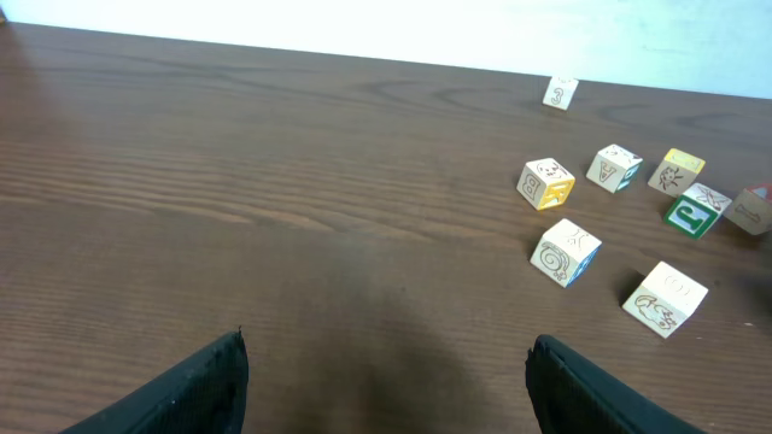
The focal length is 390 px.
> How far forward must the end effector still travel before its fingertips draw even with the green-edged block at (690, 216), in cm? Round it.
22 cm
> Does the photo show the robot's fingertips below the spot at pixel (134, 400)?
no
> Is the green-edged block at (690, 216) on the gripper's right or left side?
right
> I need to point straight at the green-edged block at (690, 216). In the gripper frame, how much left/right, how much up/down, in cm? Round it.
25 cm right, 7 cm down
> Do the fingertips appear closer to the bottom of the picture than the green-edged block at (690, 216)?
yes
